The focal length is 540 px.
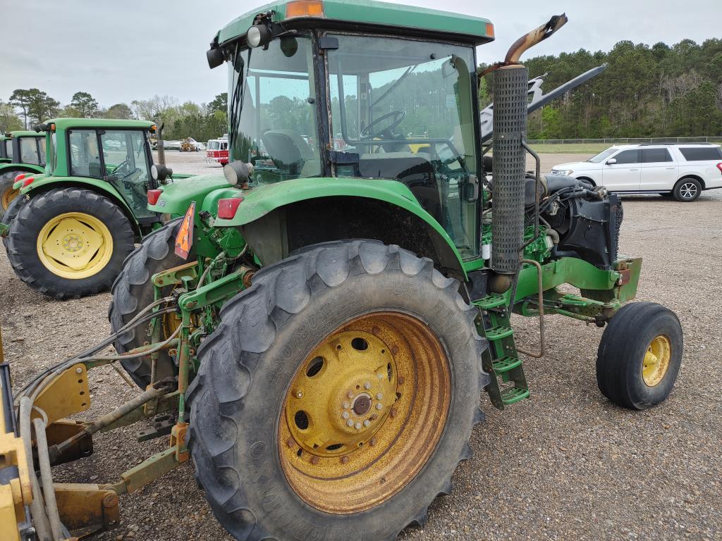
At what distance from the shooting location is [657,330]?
11.4ft

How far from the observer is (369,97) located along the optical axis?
265cm

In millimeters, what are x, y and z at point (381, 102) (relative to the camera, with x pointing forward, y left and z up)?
(2703, -104, 837)

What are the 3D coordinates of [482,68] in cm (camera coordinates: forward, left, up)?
(300, -67, 112)

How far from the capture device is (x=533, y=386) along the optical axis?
392cm

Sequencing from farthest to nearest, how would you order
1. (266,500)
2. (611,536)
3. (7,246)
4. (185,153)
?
1. (185,153)
2. (7,246)
3. (611,536)
4. (266,500)

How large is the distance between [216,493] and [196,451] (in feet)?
0.54

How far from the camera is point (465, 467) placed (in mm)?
2932

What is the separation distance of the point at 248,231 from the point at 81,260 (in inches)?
224

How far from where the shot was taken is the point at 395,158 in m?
2.77

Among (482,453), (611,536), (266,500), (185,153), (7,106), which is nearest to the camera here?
(266,500)

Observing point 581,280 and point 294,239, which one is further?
point 581,280

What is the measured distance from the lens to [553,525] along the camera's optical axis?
98.4 inches

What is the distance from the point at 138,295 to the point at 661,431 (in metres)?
3.26

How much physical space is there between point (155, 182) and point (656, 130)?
45609 mm

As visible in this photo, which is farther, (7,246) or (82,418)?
(7,246)

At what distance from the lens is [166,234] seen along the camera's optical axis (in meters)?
3.35

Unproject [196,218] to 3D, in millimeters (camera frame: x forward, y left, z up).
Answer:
(3100, 940, 296)

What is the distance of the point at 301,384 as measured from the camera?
2330 mm

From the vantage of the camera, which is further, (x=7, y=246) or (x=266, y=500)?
(x=7, y=246)

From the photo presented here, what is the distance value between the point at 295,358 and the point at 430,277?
71 cm

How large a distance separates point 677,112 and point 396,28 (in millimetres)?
47602

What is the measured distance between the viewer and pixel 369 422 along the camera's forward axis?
2451 mm
